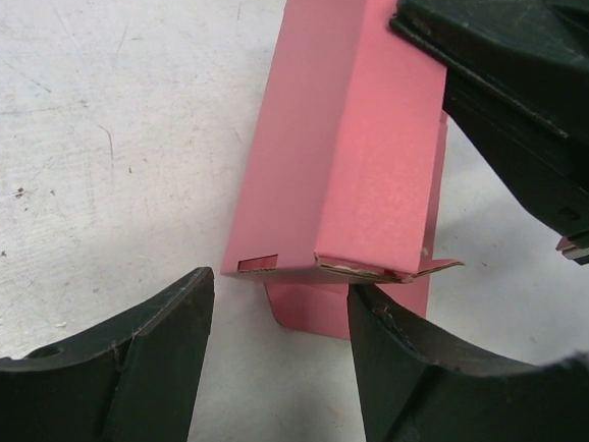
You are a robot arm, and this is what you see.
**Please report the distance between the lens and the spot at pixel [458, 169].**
29.7 centimeters.

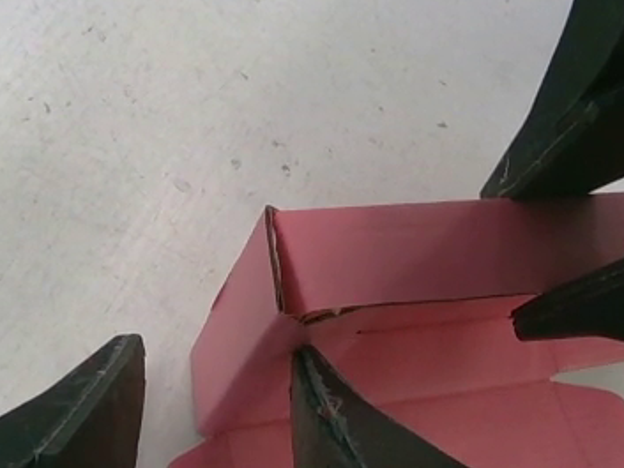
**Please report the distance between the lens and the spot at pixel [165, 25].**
25.6 centimeters.

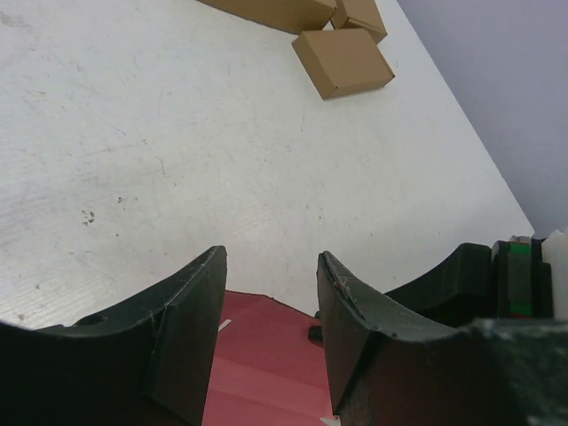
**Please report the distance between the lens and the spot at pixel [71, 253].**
23.9 centimeters.

